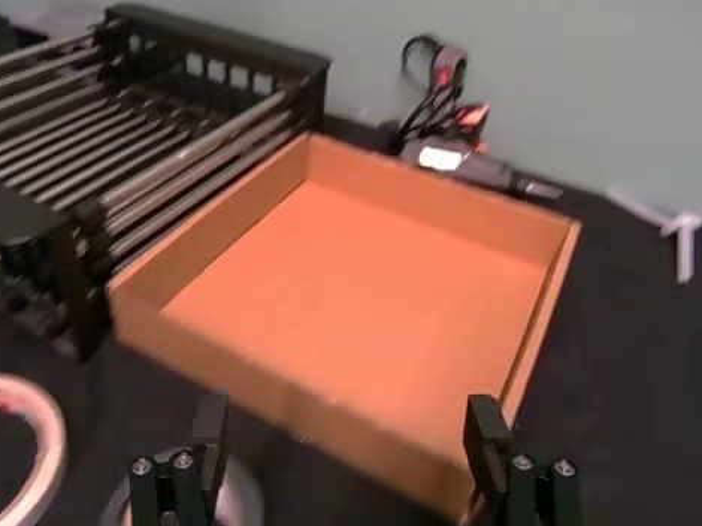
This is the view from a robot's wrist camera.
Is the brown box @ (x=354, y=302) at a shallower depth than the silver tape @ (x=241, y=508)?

No.

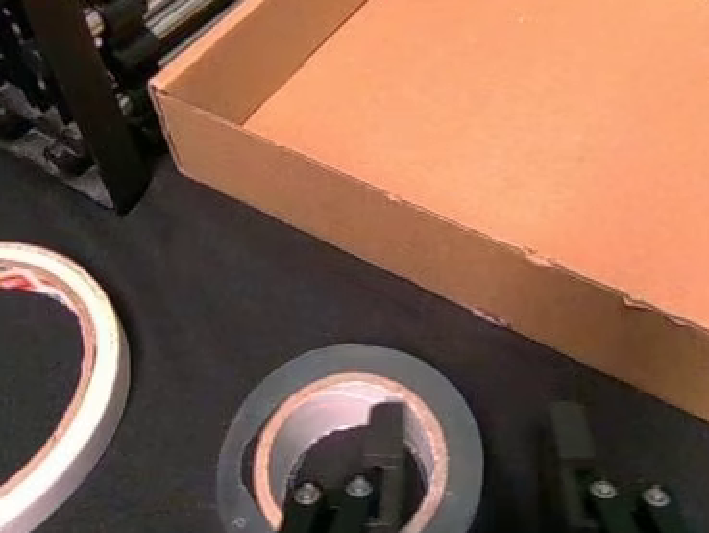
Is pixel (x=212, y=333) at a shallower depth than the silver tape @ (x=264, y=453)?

No.

